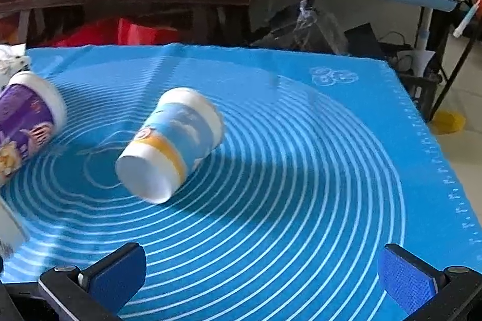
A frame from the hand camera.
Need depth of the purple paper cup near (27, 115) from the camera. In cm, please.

29.8 cm, roughly.

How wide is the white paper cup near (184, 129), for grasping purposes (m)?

roughly 0.053 m

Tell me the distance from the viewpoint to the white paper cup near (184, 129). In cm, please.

Estimated at 29.2 cm.

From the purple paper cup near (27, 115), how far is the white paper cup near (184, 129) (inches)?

Just about 6.1 in.

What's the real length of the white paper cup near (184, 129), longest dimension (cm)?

I'd guess 9.7 cm.

